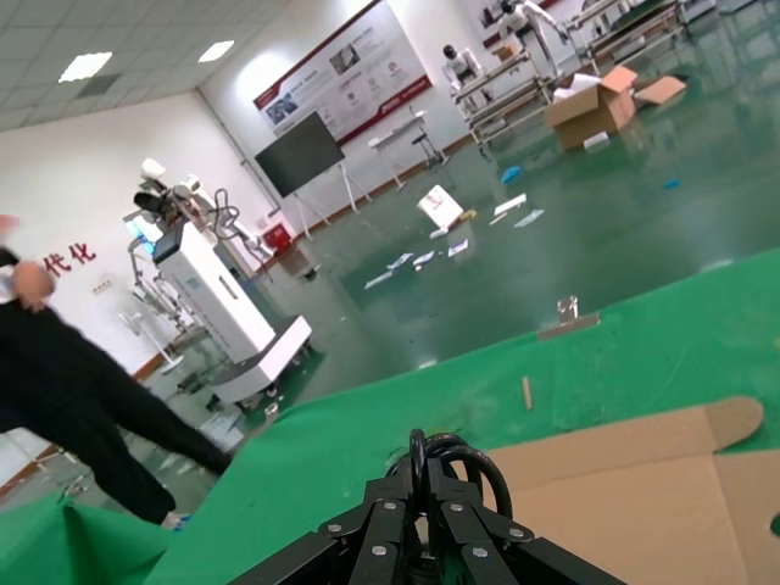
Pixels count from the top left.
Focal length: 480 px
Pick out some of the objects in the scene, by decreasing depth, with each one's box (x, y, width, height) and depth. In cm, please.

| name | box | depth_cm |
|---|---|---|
| red box | [263, 223, 29, 32] | 823.3 |
| black display screen | [255, 113, 90, 84] | 762.7 |
| white folding table | [368, 111, 60, 80] | 742.2 |
| white wall poster | [255, 1, 176, 143] | 702.8 |
| metal workbench | [455, 50, 96, 95] | 616.9 |
| brown cardboard box | [492, 44, 26, 18] | 606.5 |
| metal workbench | [566, 0, 123, 74] | 554.6 |
| brown cardboard box | [545, 67, 92, 83] | 359.8 |
| white medical machine | [135, 160, 177, 248] | 298.3 |
| brown cardboard box | [489, 397, 291, 188] | 32.5 |

